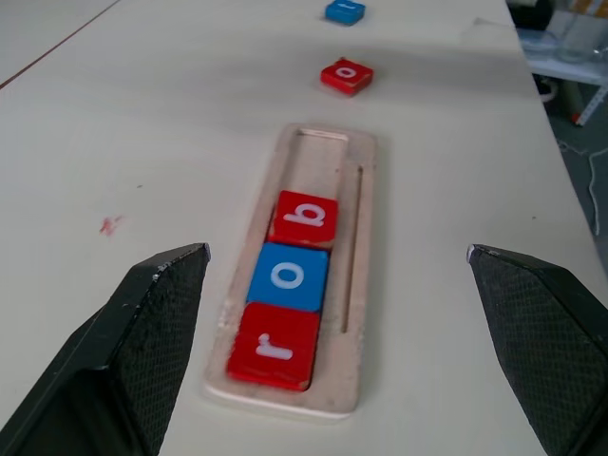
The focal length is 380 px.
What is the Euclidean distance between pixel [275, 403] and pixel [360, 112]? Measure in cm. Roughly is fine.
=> Approx. 20 centimeters.
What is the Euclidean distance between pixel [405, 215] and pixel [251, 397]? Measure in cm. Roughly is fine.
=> Approx. 12 centimeters.
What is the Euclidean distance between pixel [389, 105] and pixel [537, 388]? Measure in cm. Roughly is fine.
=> Approx. 23 centimeters.
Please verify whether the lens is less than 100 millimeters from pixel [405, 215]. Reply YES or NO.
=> NO.
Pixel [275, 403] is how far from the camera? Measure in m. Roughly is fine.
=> Approx. 0.13 meters.
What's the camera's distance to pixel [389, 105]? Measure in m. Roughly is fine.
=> Approx. 0.27 meters.
